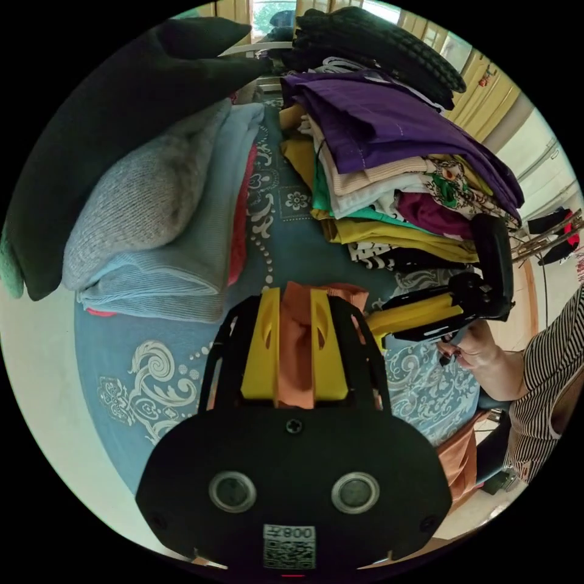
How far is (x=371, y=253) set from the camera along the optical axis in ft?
1.07
